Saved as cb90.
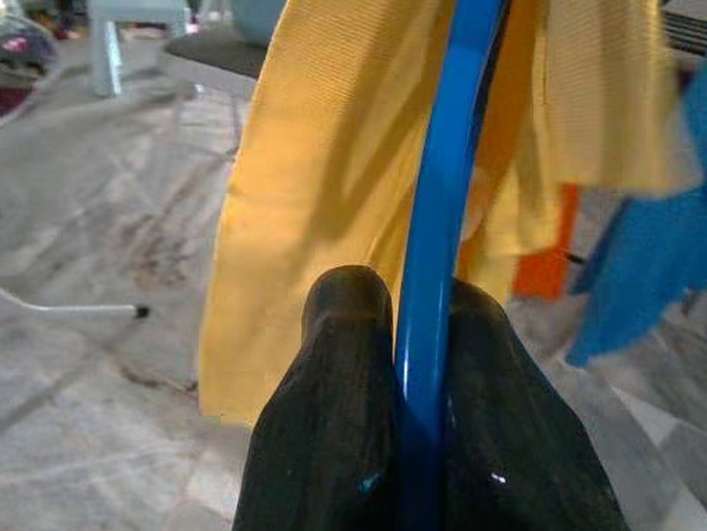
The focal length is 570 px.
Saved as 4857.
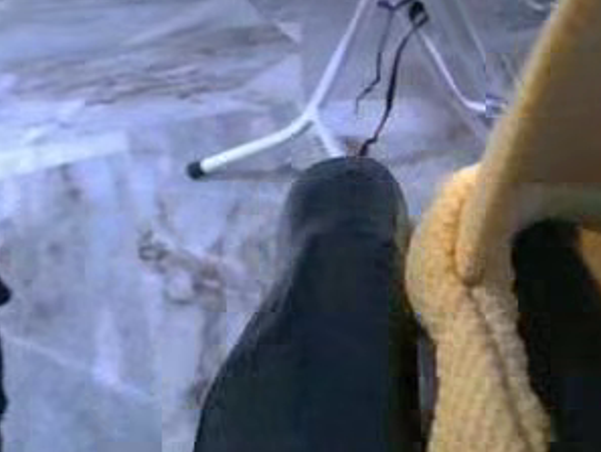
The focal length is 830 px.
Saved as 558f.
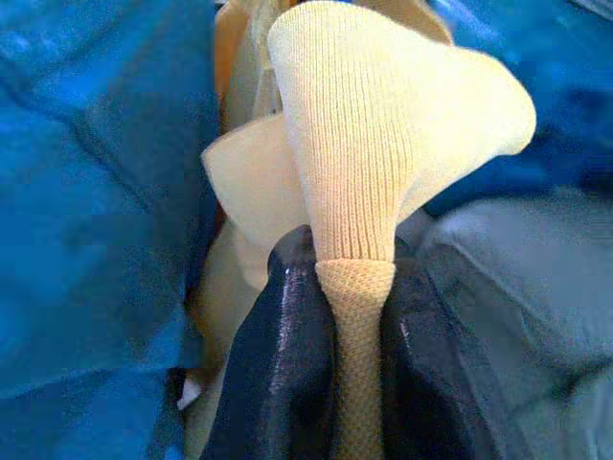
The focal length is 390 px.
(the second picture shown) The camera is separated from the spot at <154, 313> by 44 in.
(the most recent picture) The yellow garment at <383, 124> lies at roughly 3 in from the camera.
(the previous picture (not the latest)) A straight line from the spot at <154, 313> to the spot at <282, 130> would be 14 in long.
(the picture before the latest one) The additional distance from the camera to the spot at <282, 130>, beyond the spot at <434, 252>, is 48 in.
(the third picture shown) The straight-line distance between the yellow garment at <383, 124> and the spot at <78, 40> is 6 in.
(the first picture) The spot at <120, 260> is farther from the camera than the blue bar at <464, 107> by 43 in.
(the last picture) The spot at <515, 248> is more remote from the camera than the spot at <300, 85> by 12 in.
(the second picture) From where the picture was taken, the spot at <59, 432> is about 39 in away.
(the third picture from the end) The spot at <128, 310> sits 40 in from the camera.
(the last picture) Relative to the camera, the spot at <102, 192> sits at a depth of 7 in.
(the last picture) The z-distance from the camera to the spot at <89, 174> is 7 in.
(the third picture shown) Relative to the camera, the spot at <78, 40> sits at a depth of 6 in.
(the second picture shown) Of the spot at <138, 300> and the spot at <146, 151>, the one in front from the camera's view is the spot at <138, 300>.
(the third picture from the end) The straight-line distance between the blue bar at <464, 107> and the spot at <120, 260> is 47 in.
